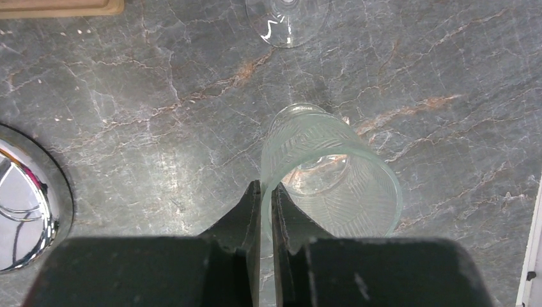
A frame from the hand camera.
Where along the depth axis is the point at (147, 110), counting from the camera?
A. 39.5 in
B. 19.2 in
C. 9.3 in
C
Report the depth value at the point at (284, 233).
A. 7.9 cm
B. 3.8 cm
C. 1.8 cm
A
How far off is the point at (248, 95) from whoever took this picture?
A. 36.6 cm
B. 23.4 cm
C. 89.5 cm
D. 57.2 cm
B
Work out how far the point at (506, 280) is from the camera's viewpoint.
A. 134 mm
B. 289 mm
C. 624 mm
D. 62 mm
B
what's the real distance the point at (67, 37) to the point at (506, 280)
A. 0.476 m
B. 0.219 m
A
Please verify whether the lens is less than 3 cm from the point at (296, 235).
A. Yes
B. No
B
